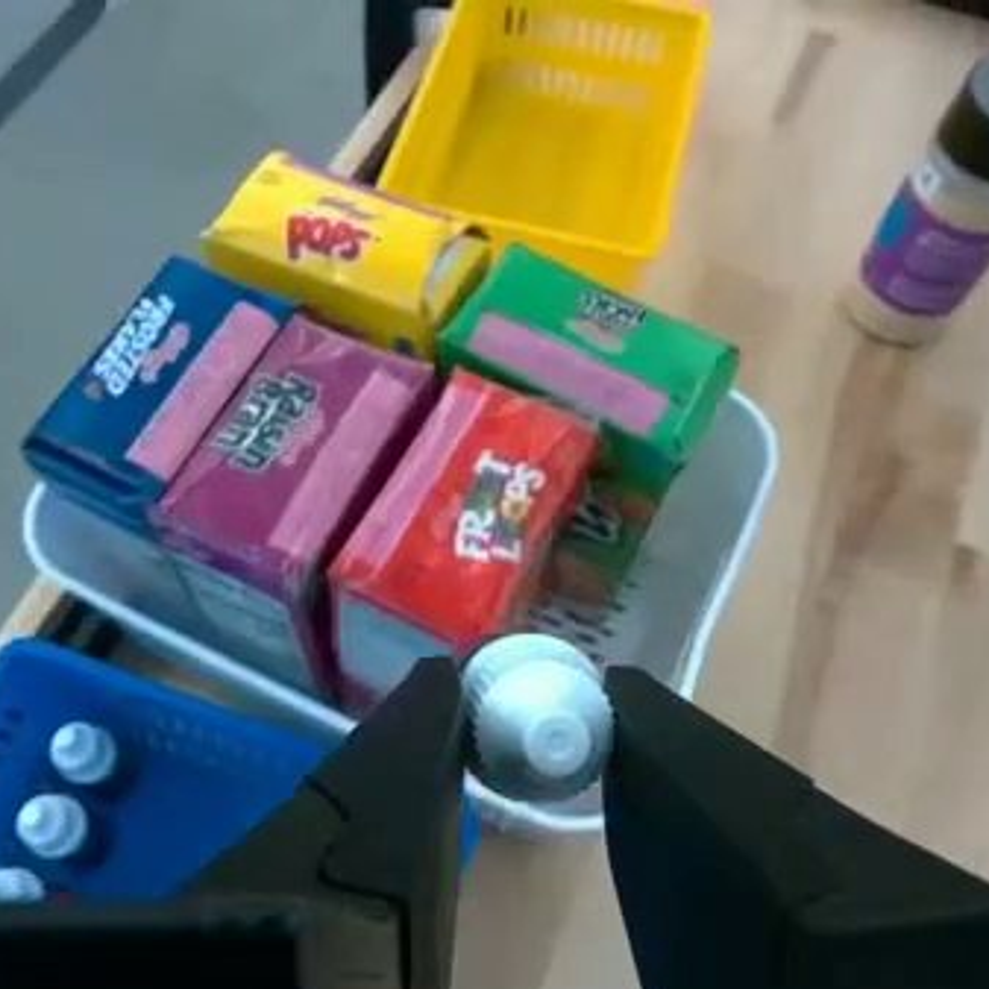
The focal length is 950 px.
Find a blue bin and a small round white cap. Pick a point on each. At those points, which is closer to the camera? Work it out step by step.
Blue bin: pixel (130, 793), depth ≈ 31.5 cm
Small round white cap: pixel (535, 714), depth ≈ 9.4 cm
Compare the depths: 9.4 < 31.5
Closer to the camera: small round white cap
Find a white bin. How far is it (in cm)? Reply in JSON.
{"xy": [729, 503], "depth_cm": 30.0}
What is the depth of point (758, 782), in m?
0.075
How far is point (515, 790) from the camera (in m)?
0.095
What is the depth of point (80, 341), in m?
1.409
